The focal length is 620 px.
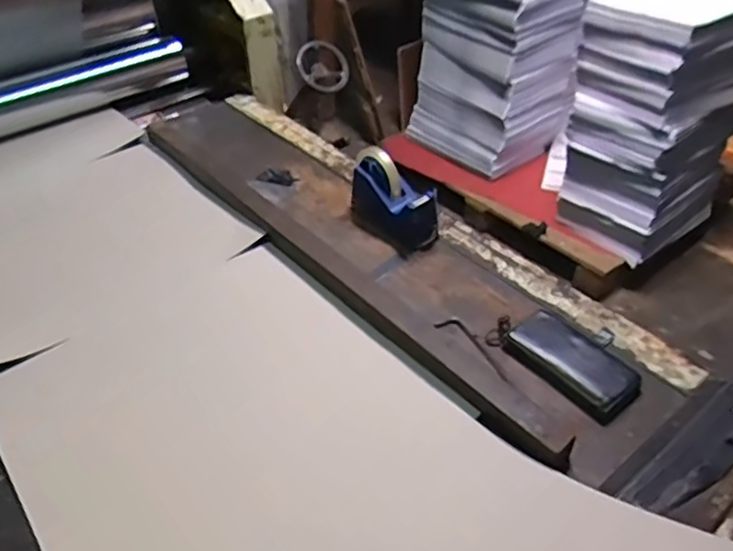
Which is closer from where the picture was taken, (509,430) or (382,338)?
(509,430)

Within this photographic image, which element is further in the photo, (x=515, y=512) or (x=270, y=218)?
(x=270, y=218)

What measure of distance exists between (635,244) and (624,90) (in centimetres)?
53.4

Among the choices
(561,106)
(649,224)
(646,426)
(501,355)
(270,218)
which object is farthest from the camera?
(561,106)

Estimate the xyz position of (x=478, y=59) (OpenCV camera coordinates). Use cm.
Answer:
(43.0, -83.1, 237.0)

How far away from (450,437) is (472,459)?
37mm

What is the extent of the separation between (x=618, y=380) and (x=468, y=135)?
1.96m

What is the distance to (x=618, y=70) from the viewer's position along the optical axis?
1852 millimetres

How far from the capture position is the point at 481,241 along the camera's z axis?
1.00 meters

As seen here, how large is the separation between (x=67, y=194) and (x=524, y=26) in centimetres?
170.4

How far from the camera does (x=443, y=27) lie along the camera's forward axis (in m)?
2.38

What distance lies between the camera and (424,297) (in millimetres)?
879

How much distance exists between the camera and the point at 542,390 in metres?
0.76

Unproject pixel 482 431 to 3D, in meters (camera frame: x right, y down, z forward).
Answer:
(0.132, 0.177, 0.706)

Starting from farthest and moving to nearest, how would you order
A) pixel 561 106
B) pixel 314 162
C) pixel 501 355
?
pixel 561 106 > pixel 314 162 > pixel 501 355

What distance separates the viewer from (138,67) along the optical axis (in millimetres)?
1432

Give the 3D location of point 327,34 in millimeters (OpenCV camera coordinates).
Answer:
(-175, -1070, 2712)

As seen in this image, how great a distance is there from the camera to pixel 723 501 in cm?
62.9

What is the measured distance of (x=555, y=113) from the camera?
8.403ft

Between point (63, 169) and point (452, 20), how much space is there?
5.416ft

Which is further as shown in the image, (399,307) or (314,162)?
(314,162)

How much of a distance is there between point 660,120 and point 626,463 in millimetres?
1431

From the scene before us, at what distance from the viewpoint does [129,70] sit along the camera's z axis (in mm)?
1433
